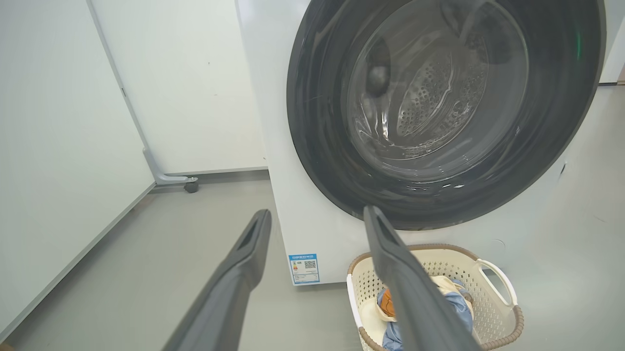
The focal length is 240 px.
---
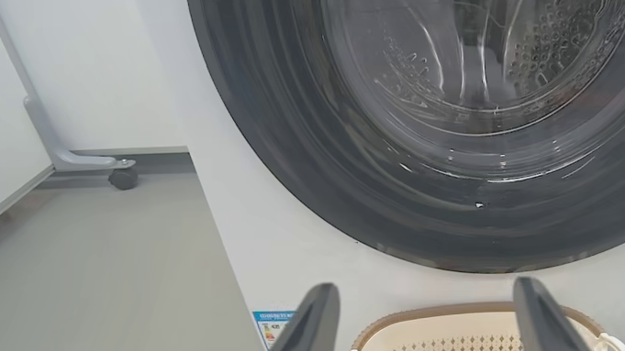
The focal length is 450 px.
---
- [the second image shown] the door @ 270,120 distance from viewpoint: 41.8 centimeters
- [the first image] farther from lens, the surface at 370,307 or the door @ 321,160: the surface at 370,307
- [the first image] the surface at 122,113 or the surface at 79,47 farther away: the surface at 122,113
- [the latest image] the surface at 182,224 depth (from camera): 105.3 centimeters
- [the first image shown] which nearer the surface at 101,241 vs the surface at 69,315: the surface at 69,315
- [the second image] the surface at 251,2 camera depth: 38.2 centimeters
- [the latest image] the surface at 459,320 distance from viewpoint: 50.0 centimeters
